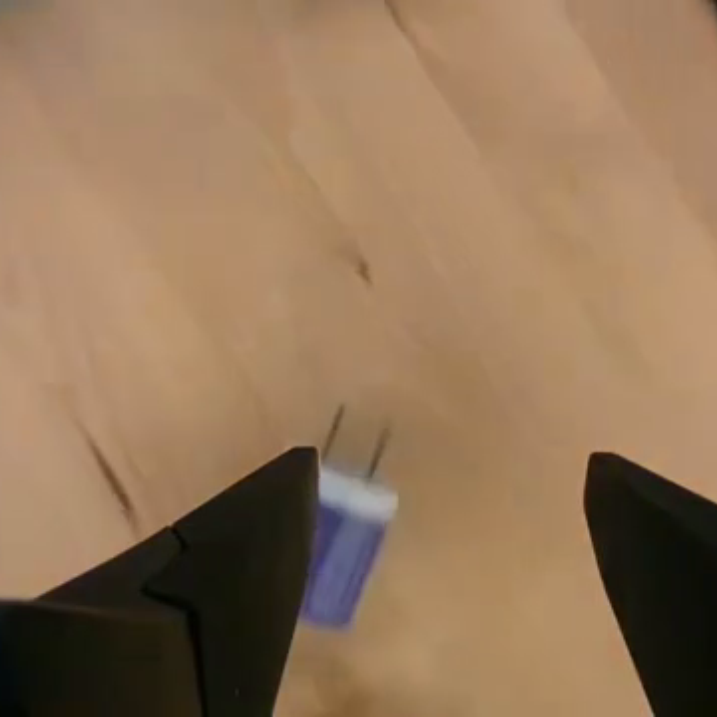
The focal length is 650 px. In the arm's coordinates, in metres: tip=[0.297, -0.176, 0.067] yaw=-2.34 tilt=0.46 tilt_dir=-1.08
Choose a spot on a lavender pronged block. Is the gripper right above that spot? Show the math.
Lavender pronged block: at (341, 554)
Where the gripper would land: (389, 454)
Error right in the picture ≈ -0.016 m
Error up in the picture ≈ -0.021 m
Picture right, in the arm's axes = (cos(yaw), sin(yaw)) = (cos(-2.34), sin(-2.34)) = (-0.696, -0.718)
Picture up, in the arm's axes = (-sin(yaw), cos(yaw)) = (0.718, -0.696)
Move = error right × picture right + error up × picture up = -0.016 × (-0.696, -0.718) + (-0.021) × (0.718, -0.696) = (-0.004, 0.026) m
Goal = tip + move = (0.297, -0.176) + (-0.004, 0.026) = (0.293, -0.150) m
Distance to move = √((-0.004)² + 0.026²) = 0.026 m
Lined up (within 0.02 m)? 0.026 ≥ 0.02, so no
